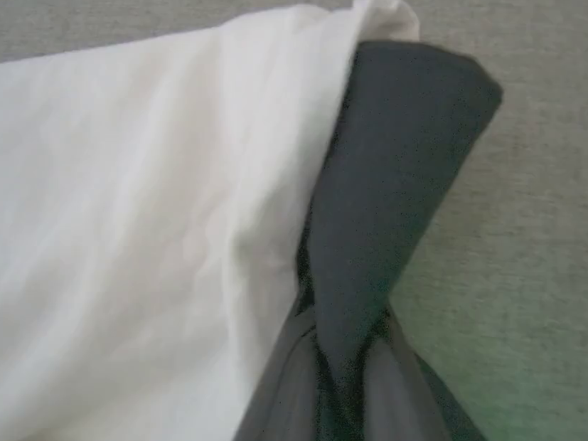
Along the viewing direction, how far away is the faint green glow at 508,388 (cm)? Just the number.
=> 9.1
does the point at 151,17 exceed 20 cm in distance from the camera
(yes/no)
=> No
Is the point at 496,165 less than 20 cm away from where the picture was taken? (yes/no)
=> Yes
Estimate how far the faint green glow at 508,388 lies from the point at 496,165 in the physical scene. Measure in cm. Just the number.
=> 6.6
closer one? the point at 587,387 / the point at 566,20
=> point at 587,387
